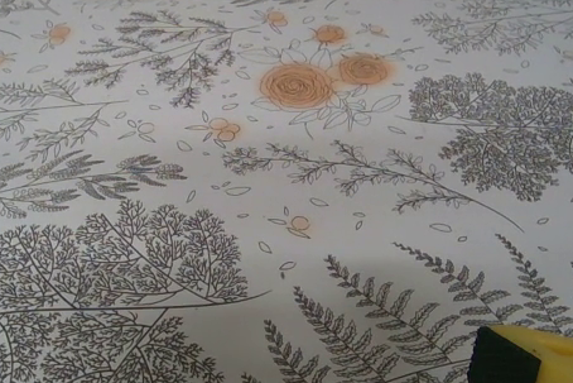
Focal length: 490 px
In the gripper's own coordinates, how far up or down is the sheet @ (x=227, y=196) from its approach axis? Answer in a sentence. The gripper's vertical error to the sheet @ (x=227, y=196), expressed in its own frame, is 1.4 inches down.
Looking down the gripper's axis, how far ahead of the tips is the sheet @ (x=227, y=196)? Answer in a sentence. In the gripper's forward direction, the gap from the tips to the sheet @ (x=227, y=196) measures 4.9 inches.
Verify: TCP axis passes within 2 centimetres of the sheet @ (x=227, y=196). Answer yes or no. no
